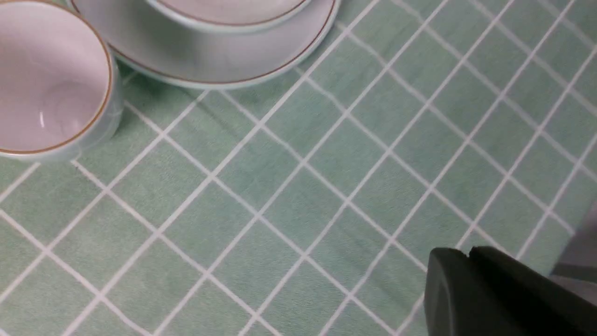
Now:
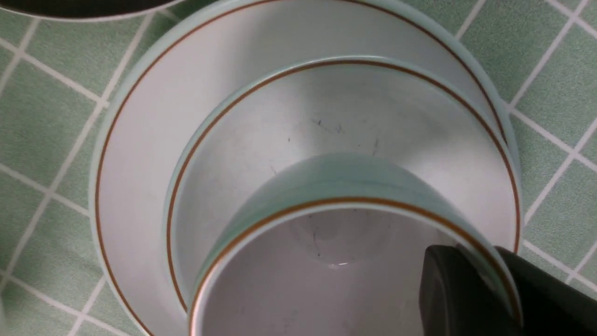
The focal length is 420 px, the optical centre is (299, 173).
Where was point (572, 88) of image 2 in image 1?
out of view
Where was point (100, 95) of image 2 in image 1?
out of view
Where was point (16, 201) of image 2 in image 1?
out of view
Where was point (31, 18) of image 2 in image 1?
out of view
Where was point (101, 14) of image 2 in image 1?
out of view
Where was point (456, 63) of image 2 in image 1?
out of view
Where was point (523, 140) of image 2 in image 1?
out of view
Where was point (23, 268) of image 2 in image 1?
out of view
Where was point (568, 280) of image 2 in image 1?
[384, 69]
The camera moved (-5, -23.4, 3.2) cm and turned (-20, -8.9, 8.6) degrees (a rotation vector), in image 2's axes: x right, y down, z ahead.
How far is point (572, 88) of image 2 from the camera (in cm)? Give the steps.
Match in image 1: out of view, so can't triangulate
Depth by eye ≈ 19.2 cm
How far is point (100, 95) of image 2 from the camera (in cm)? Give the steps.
Match in image 1: out of view, so can't triangulate
Depth by eye ≈ 18.2 cm
